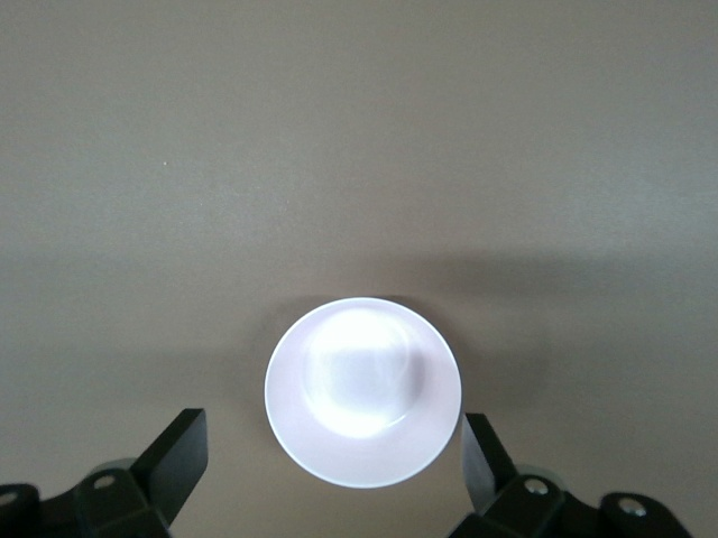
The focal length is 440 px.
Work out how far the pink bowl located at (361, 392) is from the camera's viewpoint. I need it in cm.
The depth is 30.5 centimetres.
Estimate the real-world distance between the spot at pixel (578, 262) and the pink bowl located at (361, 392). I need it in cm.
~17.5 centimetres
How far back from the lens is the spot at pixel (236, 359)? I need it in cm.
Roughly 30.4 centimetres from the viewpoint.
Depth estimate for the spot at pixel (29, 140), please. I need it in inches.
The spot at pixel (29, 140) sits about 11.7 inches away.
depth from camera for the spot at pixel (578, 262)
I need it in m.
0.298 metres.
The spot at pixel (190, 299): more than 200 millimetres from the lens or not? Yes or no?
yes
